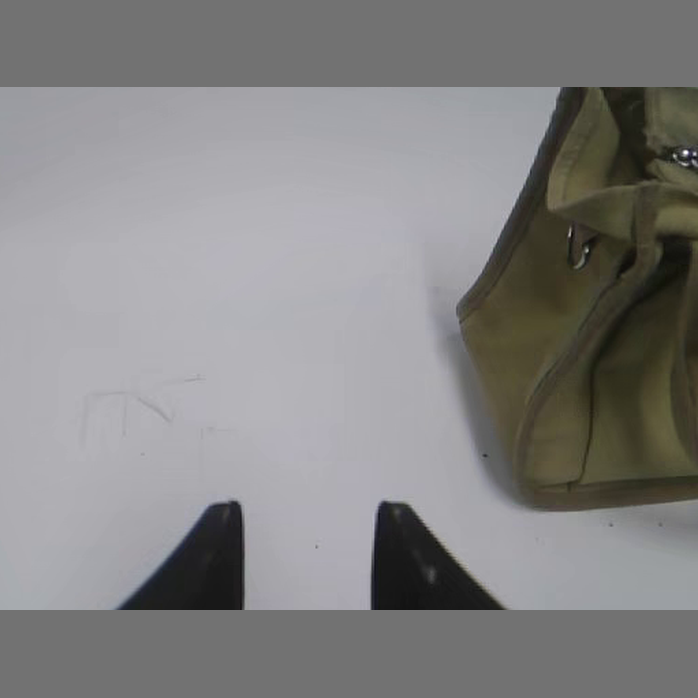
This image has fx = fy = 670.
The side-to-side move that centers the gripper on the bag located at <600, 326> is 0.085 meters to the right.
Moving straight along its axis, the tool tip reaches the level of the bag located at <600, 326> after 0.087 meters.
